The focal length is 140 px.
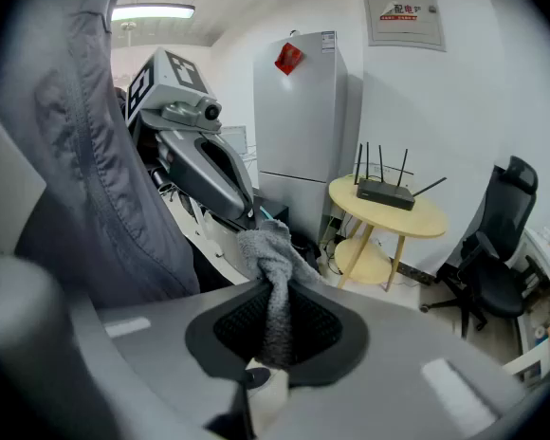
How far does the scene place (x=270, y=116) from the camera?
30.49 inches

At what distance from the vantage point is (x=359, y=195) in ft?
1.75

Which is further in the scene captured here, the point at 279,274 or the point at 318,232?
the point at 318,232

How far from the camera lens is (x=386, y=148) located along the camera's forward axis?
0.70 meters

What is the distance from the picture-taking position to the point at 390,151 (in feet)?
2.27

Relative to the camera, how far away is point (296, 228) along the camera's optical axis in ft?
3.60

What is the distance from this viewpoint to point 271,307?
3.61 inches

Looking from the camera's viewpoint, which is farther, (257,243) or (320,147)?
(320,147)

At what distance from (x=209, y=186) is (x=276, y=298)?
97 mm

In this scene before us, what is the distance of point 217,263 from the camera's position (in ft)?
3.78

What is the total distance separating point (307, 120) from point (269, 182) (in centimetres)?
50.4

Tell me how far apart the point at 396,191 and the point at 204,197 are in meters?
0.69

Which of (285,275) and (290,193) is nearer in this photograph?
(285,275)

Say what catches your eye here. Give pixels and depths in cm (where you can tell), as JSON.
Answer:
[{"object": "grey fridge", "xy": [305, 113], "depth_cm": 65.5}, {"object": "round wooden table", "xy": [431, 220]}, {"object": "black router", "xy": [385, 193], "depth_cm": 46.9}, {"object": "grey cloth", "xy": [275, 261], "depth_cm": 10.8}]

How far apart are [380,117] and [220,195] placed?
1.07m

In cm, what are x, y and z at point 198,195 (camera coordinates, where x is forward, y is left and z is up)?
(10.9, 6.3, 1.9)

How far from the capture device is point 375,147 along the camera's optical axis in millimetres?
745

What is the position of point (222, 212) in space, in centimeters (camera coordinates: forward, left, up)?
(11.6, 4.4, 0.6)
